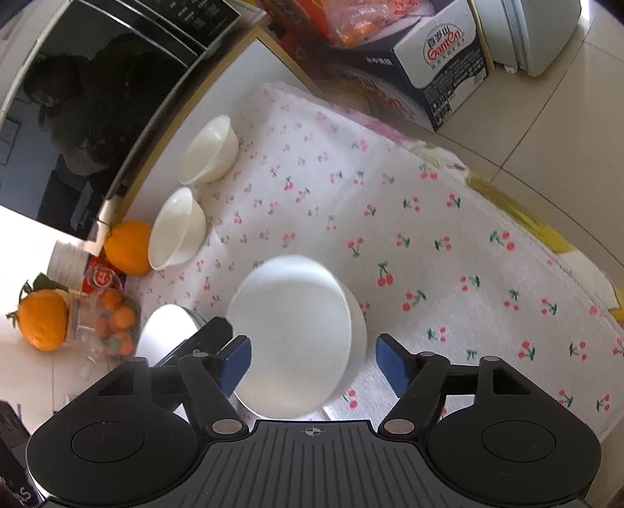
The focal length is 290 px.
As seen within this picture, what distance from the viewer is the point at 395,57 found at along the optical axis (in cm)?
41.0

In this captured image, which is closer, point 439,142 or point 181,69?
point 181,69

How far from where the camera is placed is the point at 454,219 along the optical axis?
0.19m

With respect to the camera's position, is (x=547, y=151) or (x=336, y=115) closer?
(x=336, y=115)

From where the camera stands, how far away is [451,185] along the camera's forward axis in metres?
0.20

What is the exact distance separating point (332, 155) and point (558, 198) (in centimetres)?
43.1

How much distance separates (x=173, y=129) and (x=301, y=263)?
0.39m

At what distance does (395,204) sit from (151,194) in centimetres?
43.5

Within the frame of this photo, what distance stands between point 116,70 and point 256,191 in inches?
11.35

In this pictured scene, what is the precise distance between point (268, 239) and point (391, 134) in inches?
6.14

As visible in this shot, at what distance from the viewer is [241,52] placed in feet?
1.30

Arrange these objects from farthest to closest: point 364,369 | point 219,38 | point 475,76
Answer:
1. point 475,76
2. point 219,38
3. point 364,369

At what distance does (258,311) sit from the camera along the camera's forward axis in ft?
0.63

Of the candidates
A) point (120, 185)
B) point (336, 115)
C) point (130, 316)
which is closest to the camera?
point (336, 115)

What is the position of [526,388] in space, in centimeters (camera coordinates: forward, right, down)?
(6.1, 6.2, 3.7)

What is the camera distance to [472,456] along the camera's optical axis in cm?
4.1

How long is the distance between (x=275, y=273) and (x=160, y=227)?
0.29 metres

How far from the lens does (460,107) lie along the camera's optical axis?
55.1 centimetres

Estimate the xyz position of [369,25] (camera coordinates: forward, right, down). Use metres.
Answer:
(0.417, 0.104, -0.426)

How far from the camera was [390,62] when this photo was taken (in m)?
0.43

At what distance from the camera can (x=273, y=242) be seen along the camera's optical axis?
287 millimetres

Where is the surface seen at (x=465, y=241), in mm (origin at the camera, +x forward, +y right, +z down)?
(178, 103, -10)
